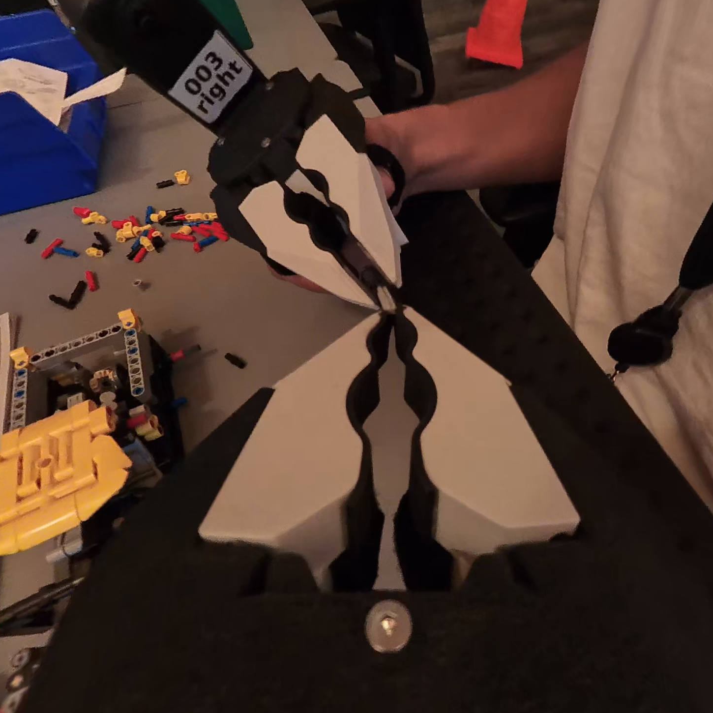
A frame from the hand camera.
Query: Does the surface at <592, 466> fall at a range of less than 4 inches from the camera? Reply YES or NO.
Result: YES
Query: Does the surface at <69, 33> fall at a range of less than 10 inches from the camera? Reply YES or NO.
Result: NO
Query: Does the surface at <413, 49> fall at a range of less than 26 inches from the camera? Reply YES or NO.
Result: NO
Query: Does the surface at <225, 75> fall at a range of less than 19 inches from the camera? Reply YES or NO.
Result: YES
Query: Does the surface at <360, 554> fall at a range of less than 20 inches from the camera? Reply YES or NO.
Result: YES
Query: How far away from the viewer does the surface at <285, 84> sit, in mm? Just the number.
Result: 215
